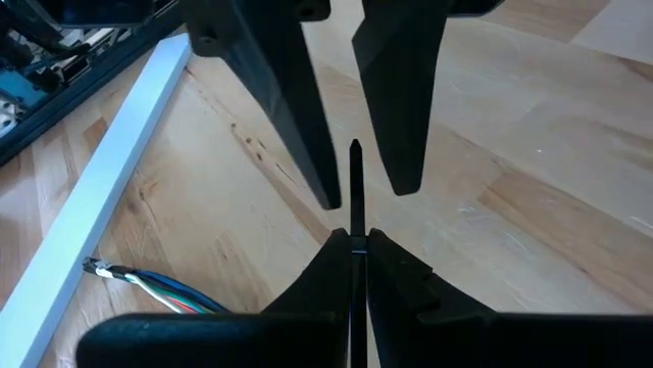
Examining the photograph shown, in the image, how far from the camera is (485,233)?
153 millimetres

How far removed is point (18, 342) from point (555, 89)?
0.36 metres

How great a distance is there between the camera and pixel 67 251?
0.790 ft

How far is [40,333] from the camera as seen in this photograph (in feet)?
0.69

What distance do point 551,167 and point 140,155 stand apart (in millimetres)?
300

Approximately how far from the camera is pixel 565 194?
0.15 m

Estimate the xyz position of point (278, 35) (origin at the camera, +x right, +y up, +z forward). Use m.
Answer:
(-0.014, 0.041, 0.089)

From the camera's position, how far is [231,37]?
10.1 cm

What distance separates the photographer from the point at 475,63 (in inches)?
8.24

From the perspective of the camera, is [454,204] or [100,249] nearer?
[454,204]

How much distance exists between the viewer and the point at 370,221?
177 mm

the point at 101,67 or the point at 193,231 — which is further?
the point at 101,67

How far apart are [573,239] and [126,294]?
249 mm

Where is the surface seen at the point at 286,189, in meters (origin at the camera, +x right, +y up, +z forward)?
(-0.027, -0.002, 0.208)

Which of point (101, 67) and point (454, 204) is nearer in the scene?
point (454, 204)

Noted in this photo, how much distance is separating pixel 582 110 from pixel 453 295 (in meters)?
0.16

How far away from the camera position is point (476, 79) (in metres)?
0.20

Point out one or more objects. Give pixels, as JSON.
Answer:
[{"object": "ziptie", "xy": [354, 189]}]
